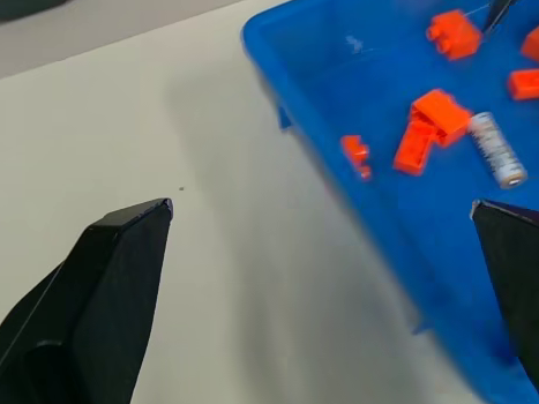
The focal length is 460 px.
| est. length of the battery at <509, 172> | 5 cm. |
